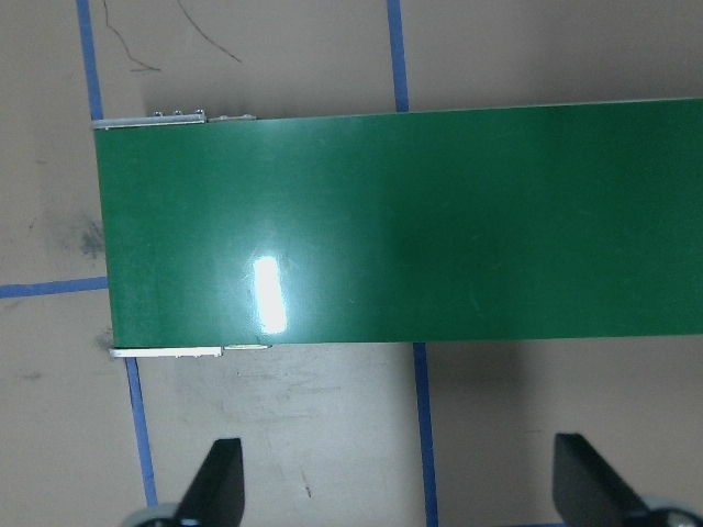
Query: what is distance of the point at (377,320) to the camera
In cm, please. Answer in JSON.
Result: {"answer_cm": 35.0}
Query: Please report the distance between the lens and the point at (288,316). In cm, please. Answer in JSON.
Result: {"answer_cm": 35.3}
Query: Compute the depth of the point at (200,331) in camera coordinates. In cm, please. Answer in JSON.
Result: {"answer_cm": 35.6}
